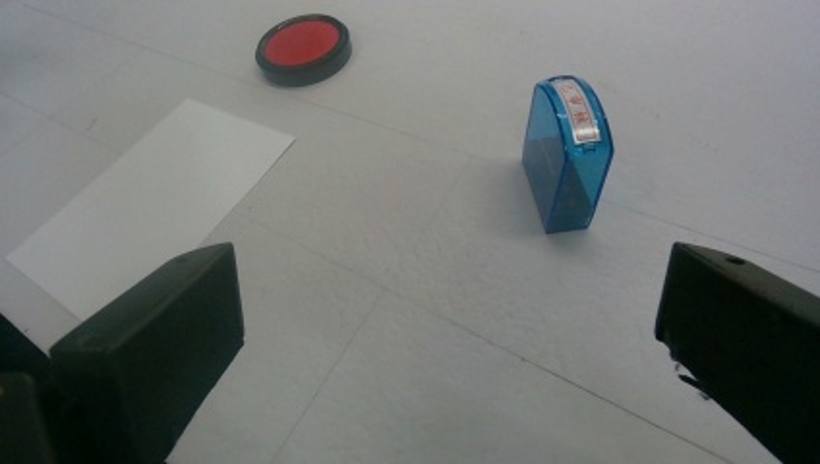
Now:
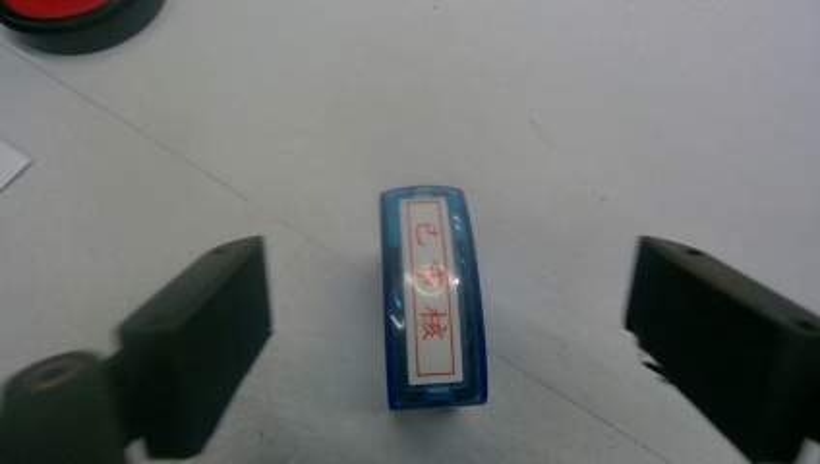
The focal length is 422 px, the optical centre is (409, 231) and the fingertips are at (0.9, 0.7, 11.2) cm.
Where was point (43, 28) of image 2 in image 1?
[288, 70]
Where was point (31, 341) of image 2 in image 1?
[319, 222]
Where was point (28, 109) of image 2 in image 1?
[285, 114]
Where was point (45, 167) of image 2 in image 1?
[304, 140]
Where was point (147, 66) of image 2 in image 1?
[350, 85]
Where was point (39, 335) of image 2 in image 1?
[323, 219]
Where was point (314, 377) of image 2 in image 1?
[493, 223]
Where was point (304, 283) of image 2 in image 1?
[475, 178]
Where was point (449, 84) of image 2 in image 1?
[541, 69]
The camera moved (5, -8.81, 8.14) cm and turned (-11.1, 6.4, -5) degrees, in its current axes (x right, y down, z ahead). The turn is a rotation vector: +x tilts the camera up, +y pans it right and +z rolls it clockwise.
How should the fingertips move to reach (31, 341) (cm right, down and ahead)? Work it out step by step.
In image 1: (319, 222)
Lens distortion: small
With the camera's turn undone = (319, 222) rotated by (11.1, -6.4, 5) degrees = (270, 127)
Disparity in x = 270 - 31 = 239 px
Pixels from centre = 270 - 409 = -139 px
Depth = (focal length * move right - pixels from centre * move ahead) / disparity = (422 * 5 - (-139) * 8.14) / 239 = (2110 - (-1131.46)) / 239 = 3241.46 / 239 = 13.6 cm
Right of the camera = (x - centre x) * depth / focal length = (31 - 409) * 13.6 / 422 = -12.2 cm
Down from the camera = (y - centre y) * depth / focal length = (341 - 231) * 13.6 / 422 = 3.5 cm
Offset = (right, down, depth) - fingertips = (-12.2, 3.5, 13.6) - (0.9, 0.7, 11.2) = (-13.1, 2.8, 2.4) cm
Between the fingers? no
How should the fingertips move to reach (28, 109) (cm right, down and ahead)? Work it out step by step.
In image 1: (285, 114)
Lens distortion: small
With the camera's turn undone = (285, 114) rotated by (11.1, -6.4, 5) degrees = (235, -2)
Disparity in x = 235 - 28 = 207 px
Pixels from centre = 235 - 409 = -174 px
Depth = (focal length * move right - pixels from centre * move ahead) / disparity = (422 * 5 - (-174) * 8.14) / 207 = (2110 - (-1416.36)) / 207 = 3526.36 / 207 = 17.0 cm
Right of the camera ≈ -15.5 cm
Down from the camera ≈ -5.0 cm
Offset = (right, down, depth) - fingertips = (-15.5, -5.0, 17.0) - (0.9, 0.7, 11.2) = (-16.4, -5.7, 5.8) cm
Between the fingers? no
